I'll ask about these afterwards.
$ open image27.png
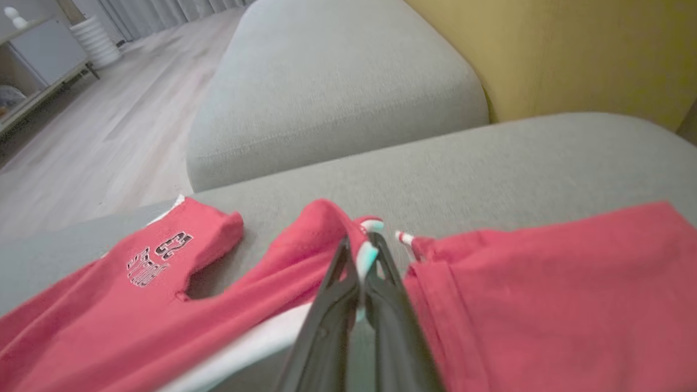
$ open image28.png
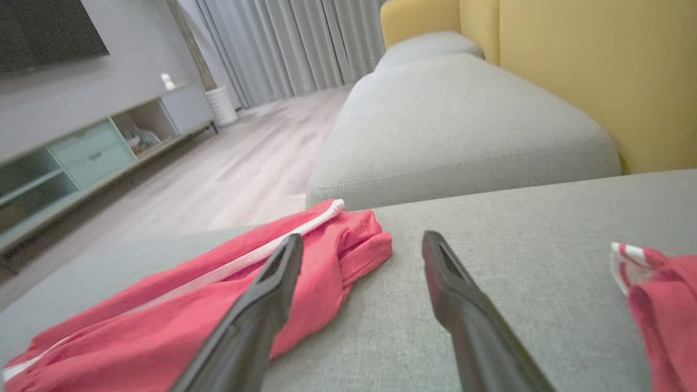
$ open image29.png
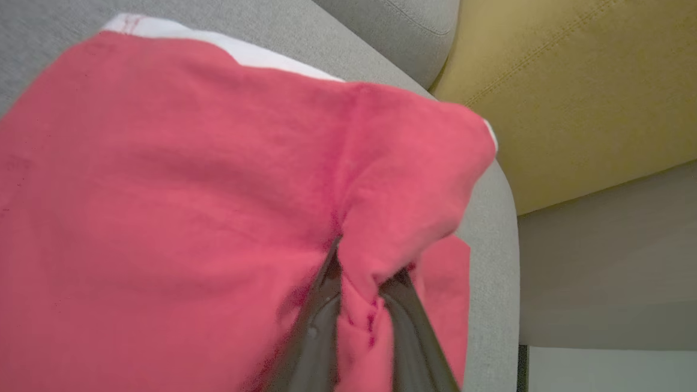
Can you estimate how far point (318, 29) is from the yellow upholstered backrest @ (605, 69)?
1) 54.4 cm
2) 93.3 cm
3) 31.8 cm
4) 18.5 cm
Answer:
3
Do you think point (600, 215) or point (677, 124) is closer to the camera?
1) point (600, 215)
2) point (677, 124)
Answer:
2
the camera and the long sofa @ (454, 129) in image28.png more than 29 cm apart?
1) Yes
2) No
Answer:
1
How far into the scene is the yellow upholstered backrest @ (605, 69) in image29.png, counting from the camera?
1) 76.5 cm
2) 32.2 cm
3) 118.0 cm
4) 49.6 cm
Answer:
2
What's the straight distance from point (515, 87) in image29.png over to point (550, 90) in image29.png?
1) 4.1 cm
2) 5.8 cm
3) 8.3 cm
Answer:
1
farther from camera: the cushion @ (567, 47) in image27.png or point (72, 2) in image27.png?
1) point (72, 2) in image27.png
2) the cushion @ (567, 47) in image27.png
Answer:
1
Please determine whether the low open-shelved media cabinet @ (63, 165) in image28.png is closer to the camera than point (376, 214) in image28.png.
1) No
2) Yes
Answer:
1
